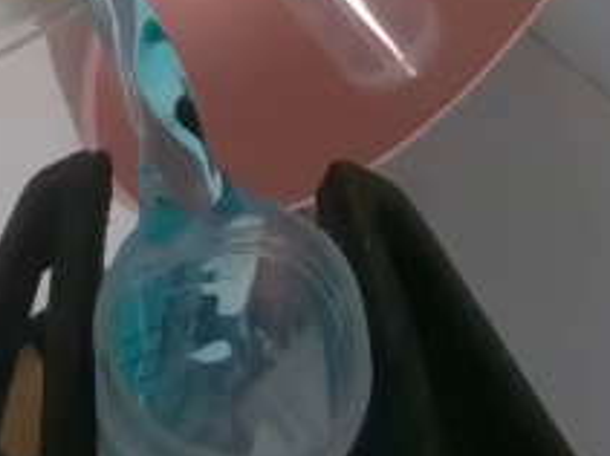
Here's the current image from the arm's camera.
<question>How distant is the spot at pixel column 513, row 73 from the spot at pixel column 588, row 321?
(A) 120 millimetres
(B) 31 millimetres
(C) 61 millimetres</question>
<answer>A</answer>
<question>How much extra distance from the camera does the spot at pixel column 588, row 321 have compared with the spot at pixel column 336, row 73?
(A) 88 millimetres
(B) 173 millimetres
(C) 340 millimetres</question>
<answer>B</answer>
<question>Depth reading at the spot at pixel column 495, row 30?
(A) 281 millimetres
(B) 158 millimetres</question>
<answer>A</answer>
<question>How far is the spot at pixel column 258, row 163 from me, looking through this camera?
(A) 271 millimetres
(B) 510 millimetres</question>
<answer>A</answer>
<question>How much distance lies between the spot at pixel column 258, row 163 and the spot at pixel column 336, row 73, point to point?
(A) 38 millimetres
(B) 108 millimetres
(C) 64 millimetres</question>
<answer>A</answer>
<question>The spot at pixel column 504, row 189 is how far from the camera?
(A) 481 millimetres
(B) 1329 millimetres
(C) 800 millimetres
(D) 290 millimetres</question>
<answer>A</answer>
